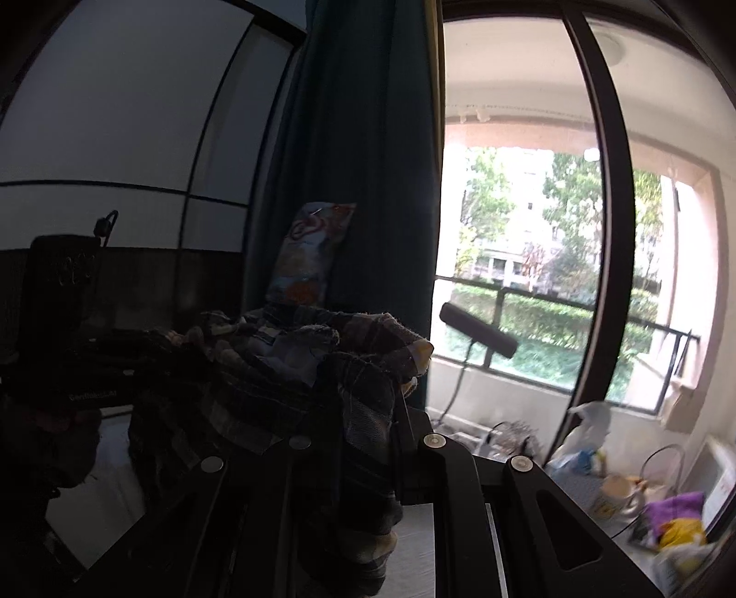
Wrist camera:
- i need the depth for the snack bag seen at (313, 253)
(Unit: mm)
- 663 mm.
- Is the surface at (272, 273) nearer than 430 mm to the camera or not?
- No.
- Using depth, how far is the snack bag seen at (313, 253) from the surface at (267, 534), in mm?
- 657 mm.
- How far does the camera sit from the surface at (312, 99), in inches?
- 25 in.
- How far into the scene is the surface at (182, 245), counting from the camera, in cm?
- 54 cm.
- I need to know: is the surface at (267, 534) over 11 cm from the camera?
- No.
